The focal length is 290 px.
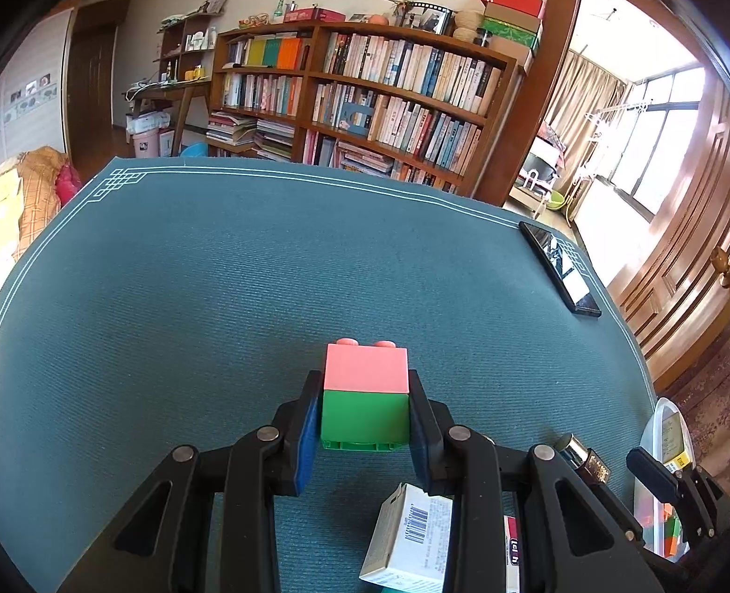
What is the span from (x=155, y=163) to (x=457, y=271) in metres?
0.404

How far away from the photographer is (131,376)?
0.119 m

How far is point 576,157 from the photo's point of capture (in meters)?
3.104

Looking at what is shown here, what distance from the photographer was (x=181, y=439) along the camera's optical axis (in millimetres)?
109

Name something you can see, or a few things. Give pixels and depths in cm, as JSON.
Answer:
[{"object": "tall wooden bookshelf", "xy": [365, 88], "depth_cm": 95.4}]

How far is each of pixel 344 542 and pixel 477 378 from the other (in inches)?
5.16

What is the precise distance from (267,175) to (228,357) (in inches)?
9.25

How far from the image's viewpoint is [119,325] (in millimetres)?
136

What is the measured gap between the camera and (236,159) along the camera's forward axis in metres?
0.314

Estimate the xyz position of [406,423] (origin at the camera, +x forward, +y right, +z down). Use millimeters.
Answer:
(96, 15, 46)

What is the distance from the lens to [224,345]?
151mm

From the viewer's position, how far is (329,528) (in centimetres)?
10.1

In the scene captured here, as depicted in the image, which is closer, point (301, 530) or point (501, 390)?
point (301, 530)

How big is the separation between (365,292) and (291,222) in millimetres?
100

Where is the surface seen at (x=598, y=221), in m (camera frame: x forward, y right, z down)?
(2.591, 2.882, -0.959)

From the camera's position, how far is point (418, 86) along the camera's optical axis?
86.0 cm

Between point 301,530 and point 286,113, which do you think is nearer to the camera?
point 301,530

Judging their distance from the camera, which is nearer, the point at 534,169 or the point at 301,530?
the point at 301,530
